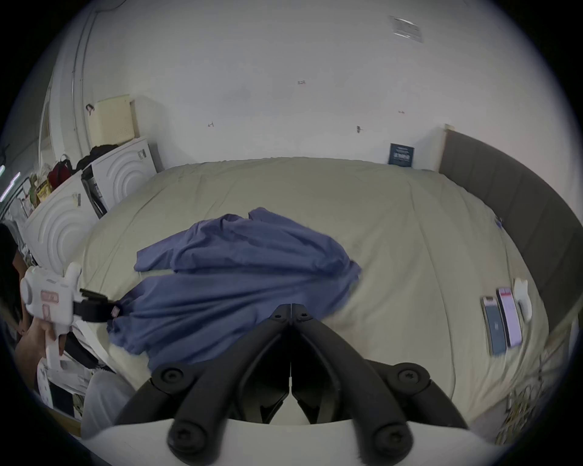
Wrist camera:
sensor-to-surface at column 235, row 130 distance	988 mm.
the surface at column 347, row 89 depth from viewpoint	736 mm.
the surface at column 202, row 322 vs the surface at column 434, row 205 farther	The surface at column 434, row 205.
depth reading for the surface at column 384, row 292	274 mm.
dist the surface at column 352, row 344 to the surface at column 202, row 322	240 mm.
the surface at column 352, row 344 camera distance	213 mm.
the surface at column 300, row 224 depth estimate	393 mm.
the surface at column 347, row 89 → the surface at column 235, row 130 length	763 mm.
